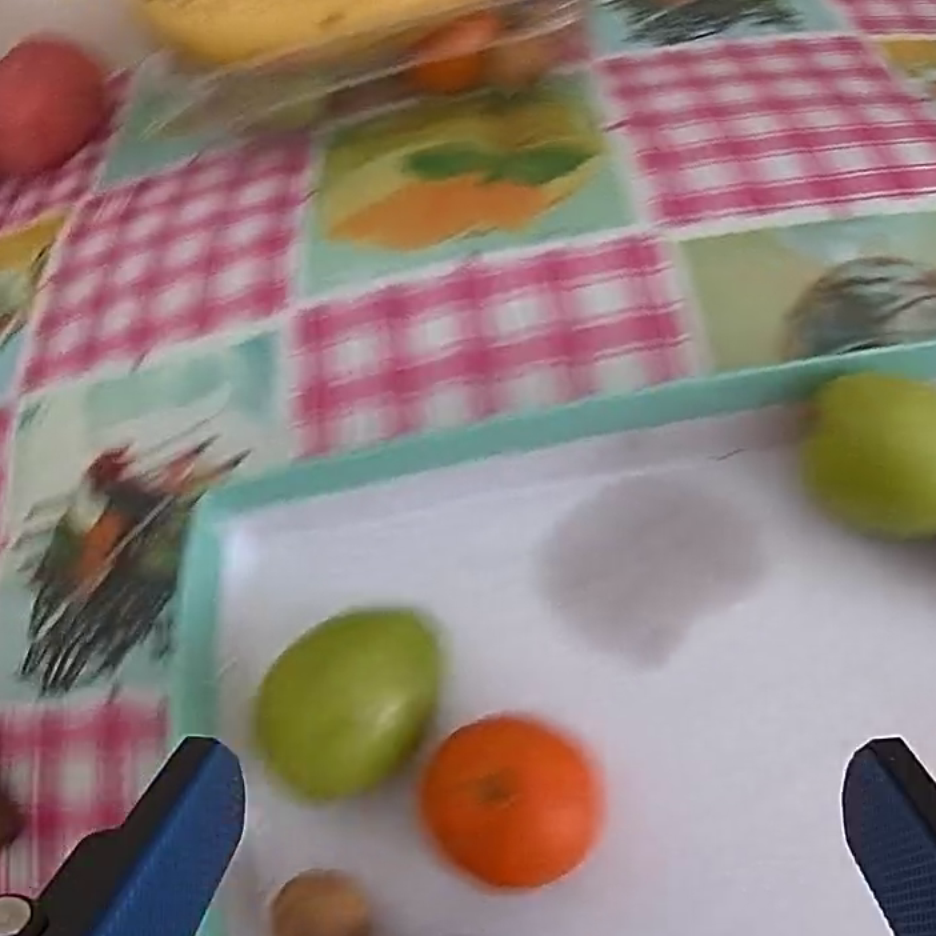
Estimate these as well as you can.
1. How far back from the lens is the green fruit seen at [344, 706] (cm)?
17.0 centimeters
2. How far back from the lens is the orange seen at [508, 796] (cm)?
15.6 centimeters
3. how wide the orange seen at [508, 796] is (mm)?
38 millimeters
